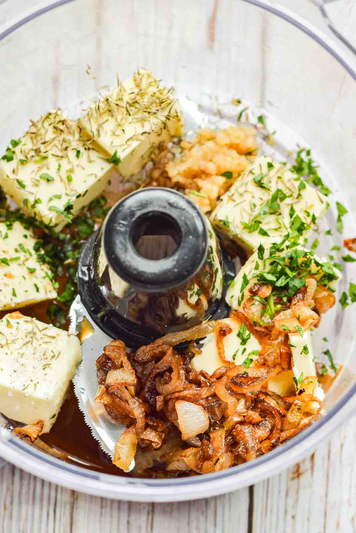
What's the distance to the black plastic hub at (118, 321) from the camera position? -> 0.312 metres.
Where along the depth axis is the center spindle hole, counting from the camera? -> 0.308 metres.
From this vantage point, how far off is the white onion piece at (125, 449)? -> 0.288 metres.
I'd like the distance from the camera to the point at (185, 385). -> 0.290 metres.
